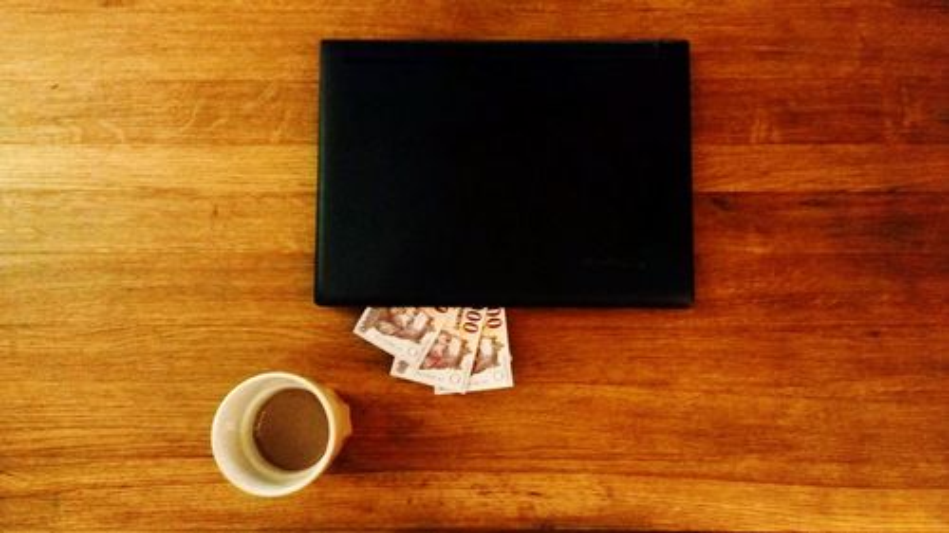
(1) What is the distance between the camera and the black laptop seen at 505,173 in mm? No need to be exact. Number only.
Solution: 930
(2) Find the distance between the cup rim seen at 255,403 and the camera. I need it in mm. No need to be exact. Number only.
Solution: 908
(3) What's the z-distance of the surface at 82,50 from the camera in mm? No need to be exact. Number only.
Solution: 991
